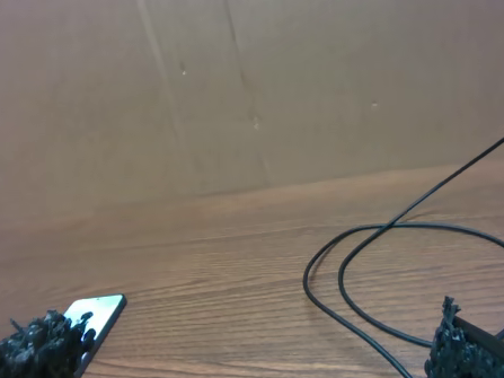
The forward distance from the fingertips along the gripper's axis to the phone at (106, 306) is 10.5 inches.
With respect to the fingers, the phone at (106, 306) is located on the left.
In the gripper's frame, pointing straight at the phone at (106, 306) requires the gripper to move down.
